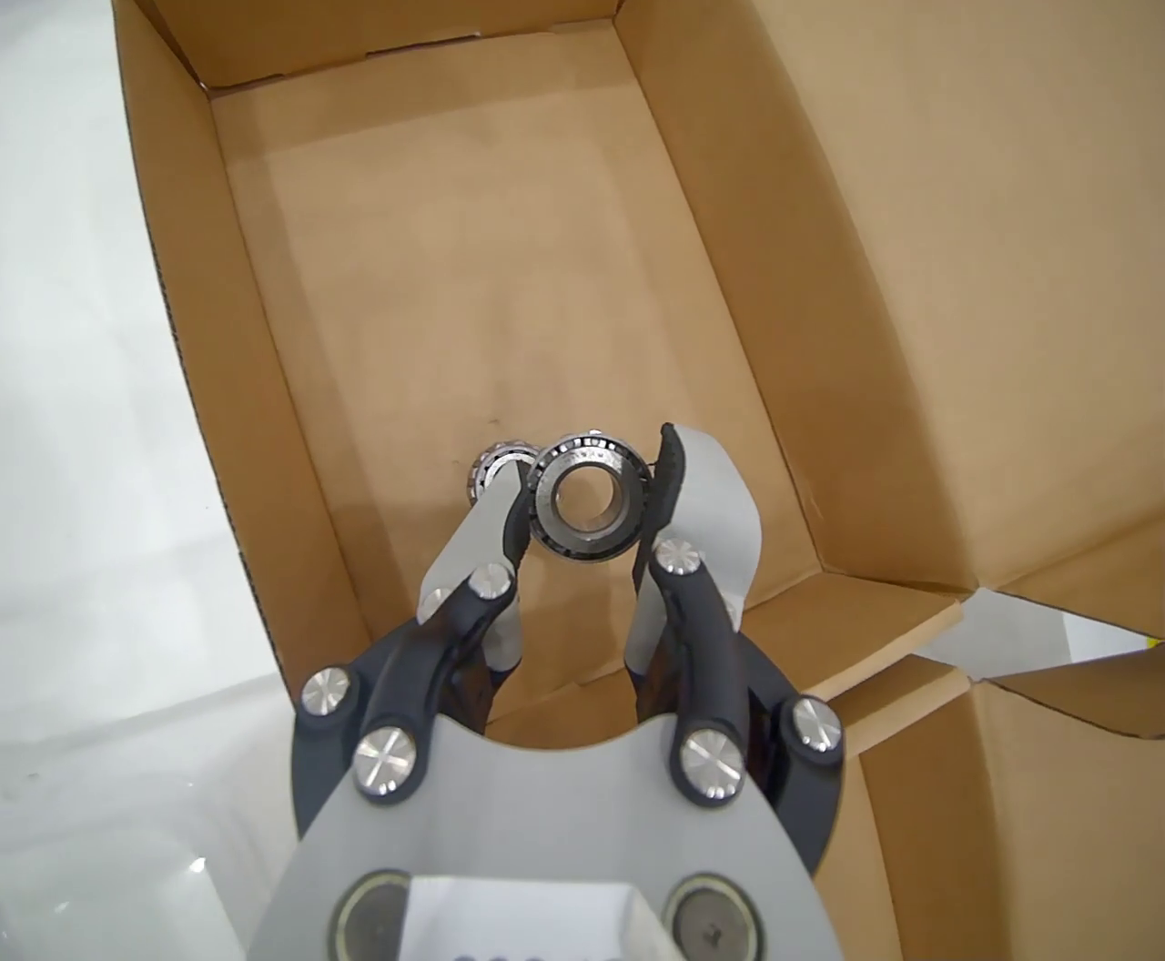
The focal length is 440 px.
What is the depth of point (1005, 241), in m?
0.140
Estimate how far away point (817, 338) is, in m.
0.169
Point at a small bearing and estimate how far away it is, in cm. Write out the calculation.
Pixel: (616, 529)
Edge pixels: (574, 559), (597, 431)
Size in the image = √((597 - 574)² + (559 - 431)²) = 130 px
Real size ≈ 3.6 cm
Depth = focal length · real size / size in the image = 440 · 3.6 / 130 = 12.2 cm
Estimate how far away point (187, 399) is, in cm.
17.1
